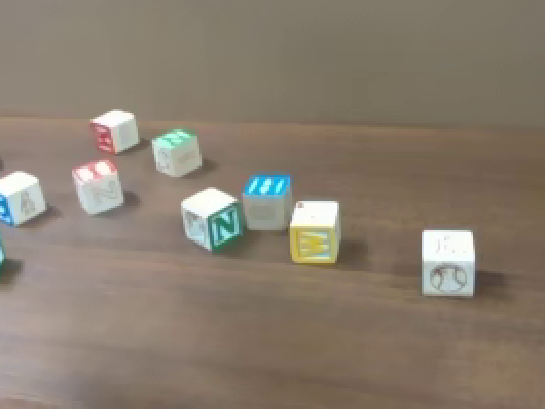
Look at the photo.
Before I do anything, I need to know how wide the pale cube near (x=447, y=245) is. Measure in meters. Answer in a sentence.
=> The pale cube near (x=447, y=245) is roughly 0.030 meters across.
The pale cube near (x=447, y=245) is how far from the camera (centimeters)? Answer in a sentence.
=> The pale cube near (x=447, y=245) appears at a camera distance of 39.8 centimeters.
